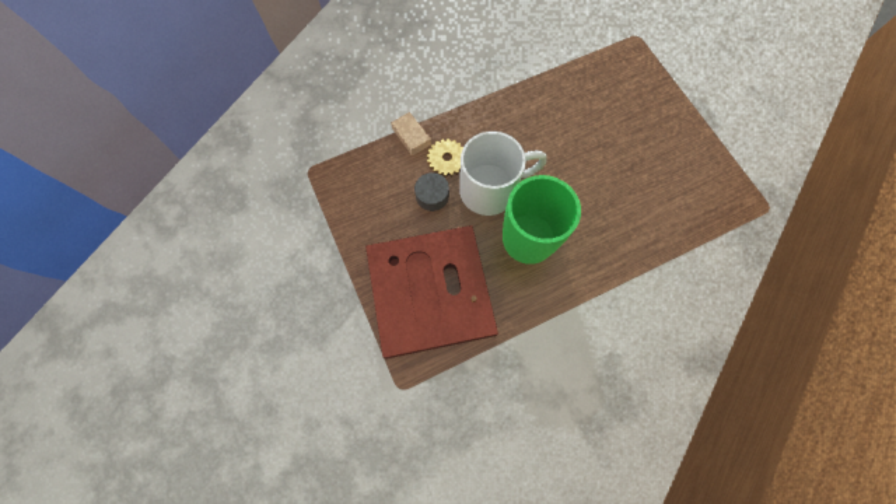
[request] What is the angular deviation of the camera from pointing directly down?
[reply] Around 18°.
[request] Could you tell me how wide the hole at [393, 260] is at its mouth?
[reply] Around 1.4 centimetres.
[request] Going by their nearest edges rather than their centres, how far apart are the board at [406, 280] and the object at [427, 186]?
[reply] Around 3.7 centimetres.
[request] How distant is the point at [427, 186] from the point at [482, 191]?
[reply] Around 8.7 centimetres.
